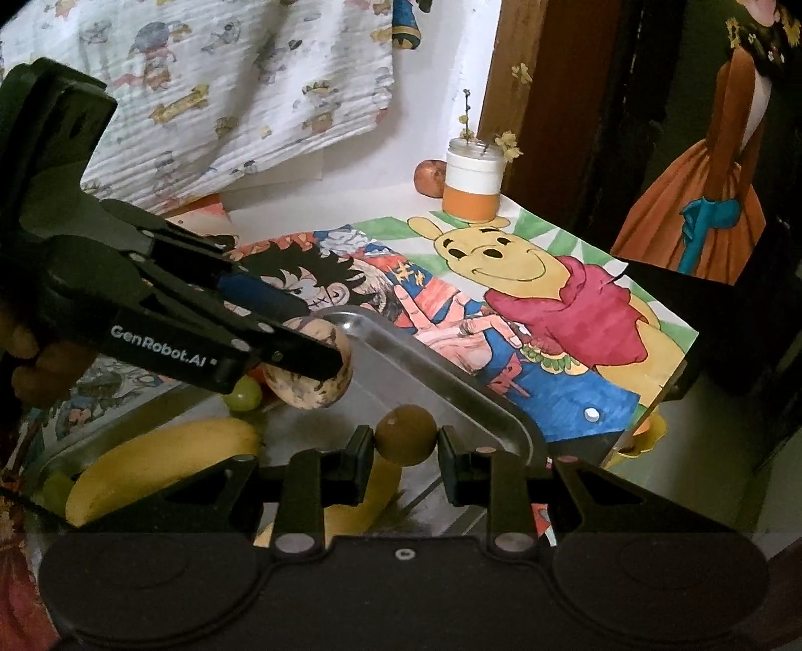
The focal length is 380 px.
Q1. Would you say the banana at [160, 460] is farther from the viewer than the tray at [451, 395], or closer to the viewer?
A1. Closer.

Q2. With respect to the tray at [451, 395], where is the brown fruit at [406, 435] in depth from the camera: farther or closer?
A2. Closer.

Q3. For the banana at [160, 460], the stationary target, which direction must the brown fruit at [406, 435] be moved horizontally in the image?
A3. Left.

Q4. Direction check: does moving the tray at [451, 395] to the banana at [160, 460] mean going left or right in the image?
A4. Left.

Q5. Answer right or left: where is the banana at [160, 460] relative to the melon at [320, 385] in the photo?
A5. Left.

